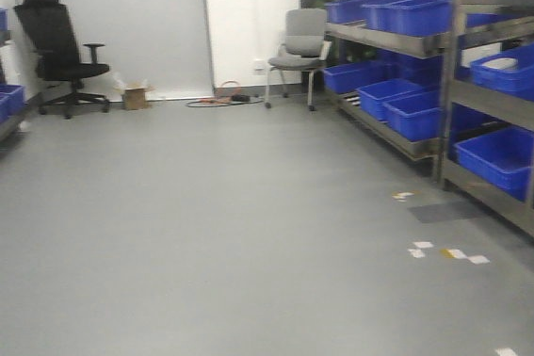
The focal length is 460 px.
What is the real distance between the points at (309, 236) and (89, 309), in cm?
93.3
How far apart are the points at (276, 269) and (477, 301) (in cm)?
75.1
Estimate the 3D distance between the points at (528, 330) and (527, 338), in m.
0.037
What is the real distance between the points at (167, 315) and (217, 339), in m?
0.221
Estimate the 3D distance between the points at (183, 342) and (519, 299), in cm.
113.0
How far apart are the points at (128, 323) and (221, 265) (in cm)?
45.2
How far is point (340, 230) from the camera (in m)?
2.143
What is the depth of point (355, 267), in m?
1.846
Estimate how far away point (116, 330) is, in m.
1.509
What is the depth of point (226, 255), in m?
1.939
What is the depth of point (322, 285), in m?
1.712
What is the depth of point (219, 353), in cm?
139.6
